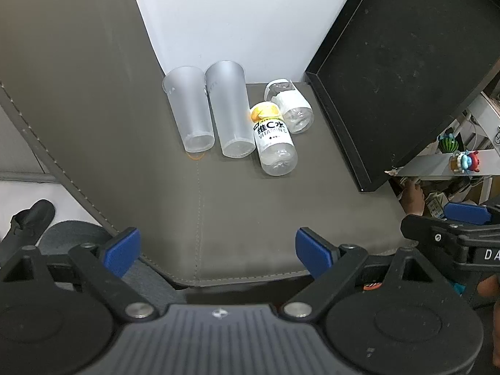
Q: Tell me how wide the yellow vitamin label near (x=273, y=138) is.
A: In reality, the yellow vitamin label near (x=273, y=138) is 5.2cm wide.
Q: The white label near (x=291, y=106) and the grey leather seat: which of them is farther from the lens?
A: Of the pair the white label near (x=291, y=106) and the grey leather seat, the one farther out is the white label.
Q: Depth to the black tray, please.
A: Along the camera's viewing axis, the black tray is 37.1cm out.
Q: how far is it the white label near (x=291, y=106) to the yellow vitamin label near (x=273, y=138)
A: The straight-line distance between the white label near (x=291, y=106) and the yellow vitamin label near (x=273, y=138) is 9.5cm.
